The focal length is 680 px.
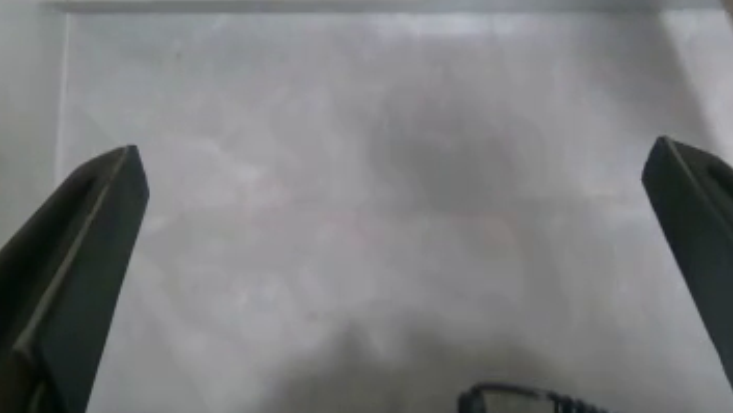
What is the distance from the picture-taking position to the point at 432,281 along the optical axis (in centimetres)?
76.1

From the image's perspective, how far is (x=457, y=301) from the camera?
759 mm

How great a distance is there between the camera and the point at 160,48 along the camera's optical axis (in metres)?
0.78

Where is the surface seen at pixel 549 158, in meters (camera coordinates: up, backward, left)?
(0.057, -0.814, -0.217)

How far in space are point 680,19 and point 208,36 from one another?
1.967ft

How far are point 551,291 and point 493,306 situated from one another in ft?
0.23

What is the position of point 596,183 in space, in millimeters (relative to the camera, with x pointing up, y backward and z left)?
(27, -814, -273)

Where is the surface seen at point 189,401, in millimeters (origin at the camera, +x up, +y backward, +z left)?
(-199, -697, 180)

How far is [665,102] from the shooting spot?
33.53 inches

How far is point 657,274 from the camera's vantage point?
0.80 metres

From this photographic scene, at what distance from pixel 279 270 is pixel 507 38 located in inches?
15.85

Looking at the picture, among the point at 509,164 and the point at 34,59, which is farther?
the point at 509,164

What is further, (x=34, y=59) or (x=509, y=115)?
(x=509, y=115)

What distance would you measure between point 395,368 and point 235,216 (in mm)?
238

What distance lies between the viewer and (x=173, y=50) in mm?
783

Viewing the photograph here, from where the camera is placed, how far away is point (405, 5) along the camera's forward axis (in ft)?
2.73

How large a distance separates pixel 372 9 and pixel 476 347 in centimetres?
42.3

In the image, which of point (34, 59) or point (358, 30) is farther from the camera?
point (358, 30)

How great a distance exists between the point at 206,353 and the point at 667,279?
0.53 meters

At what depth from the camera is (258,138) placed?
2.534 ft

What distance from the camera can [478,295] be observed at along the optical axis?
76.5cm
